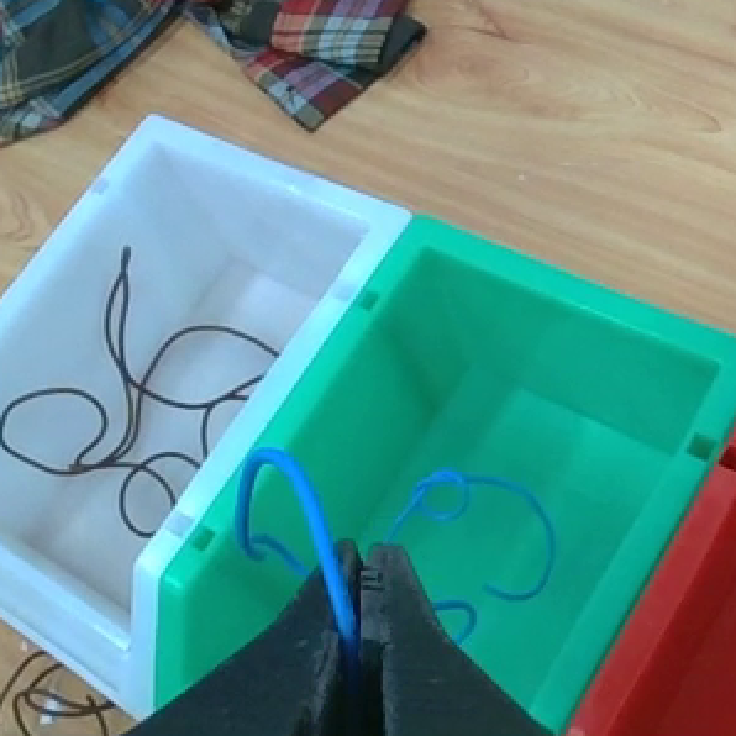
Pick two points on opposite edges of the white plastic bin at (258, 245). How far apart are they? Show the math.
Real size ≈ 18.3 cm
Edges: (0, 616), (246, 151)
Apparent size = √((246 - 0)² + (616 - 151)²) = 526 px
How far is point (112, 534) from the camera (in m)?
0.406
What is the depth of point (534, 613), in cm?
35.6
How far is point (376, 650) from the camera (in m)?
0.102
